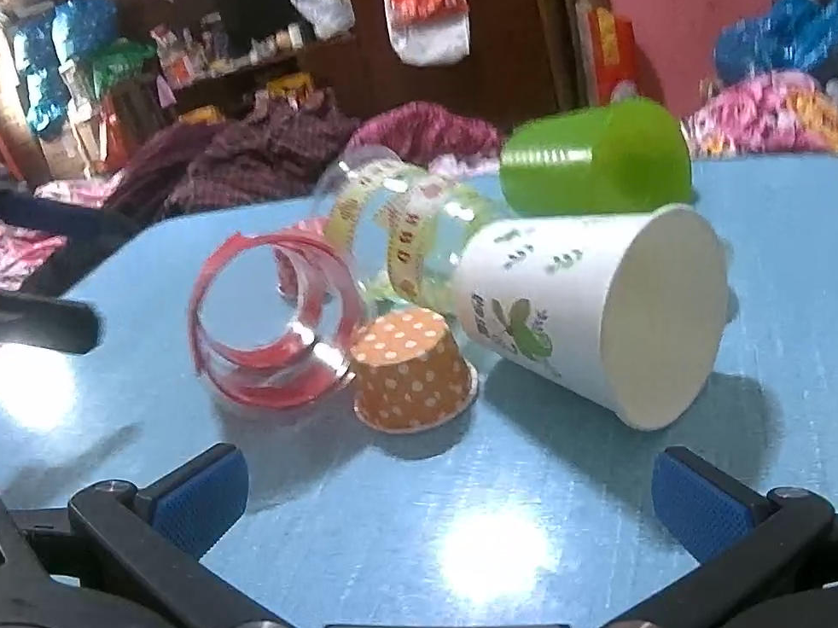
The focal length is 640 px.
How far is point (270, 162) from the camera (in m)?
1.336
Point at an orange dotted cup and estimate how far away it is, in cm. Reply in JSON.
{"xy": [414, 379], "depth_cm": 22.6}
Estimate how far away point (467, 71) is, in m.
2.473
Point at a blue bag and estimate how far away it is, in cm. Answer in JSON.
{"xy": [86, 25], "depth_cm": 265.7}
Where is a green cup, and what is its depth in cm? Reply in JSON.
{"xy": [618, 159], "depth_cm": 28.5}
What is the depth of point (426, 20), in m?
2.344
